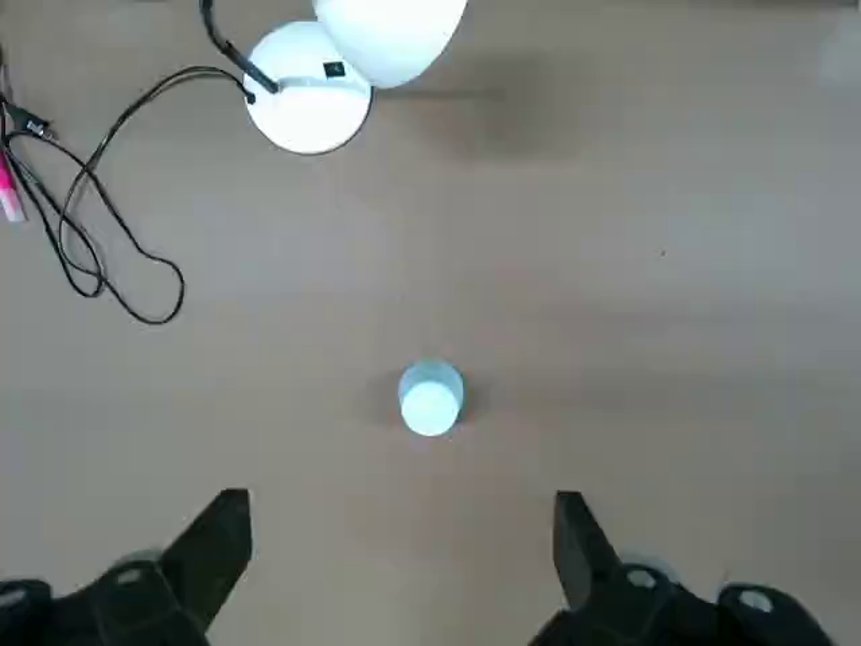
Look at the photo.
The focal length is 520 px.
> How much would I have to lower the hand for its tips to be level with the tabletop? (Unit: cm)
Approximately 45.1 centimeters
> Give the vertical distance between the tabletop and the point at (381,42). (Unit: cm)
Approximately 29.4 centimeters
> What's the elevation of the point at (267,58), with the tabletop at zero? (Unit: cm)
Approximately 2.7 centimeters
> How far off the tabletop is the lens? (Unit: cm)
Approximately 60.1 centimeters
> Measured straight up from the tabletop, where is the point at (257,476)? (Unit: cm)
Approximately 0.0 centimeters
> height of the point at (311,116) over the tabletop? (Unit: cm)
Approximately 2.0 centimeters
